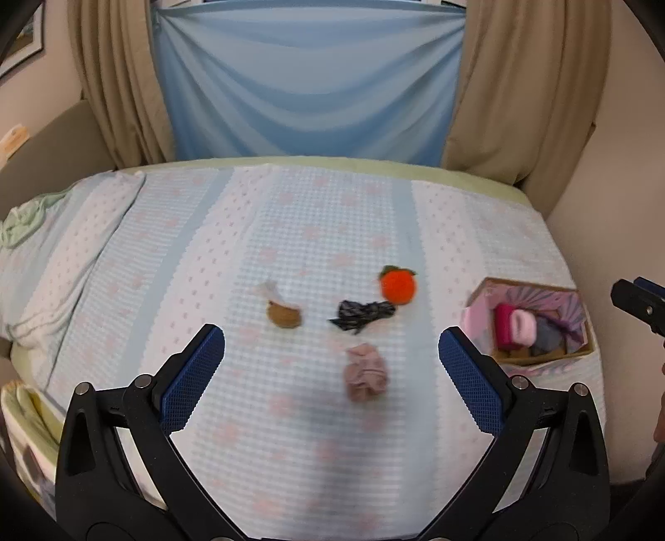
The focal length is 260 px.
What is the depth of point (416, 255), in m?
0.60
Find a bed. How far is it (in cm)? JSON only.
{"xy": [291, 437], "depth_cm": 33.8}
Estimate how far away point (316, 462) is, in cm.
31.2
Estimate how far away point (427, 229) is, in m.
0.66
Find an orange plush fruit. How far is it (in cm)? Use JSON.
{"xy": [398, 284], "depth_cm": 48.5}
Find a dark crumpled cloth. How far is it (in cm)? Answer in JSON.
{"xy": [360, 314], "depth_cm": 46.9}
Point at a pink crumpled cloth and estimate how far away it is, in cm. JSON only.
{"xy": [366, 373], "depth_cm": 39.5}
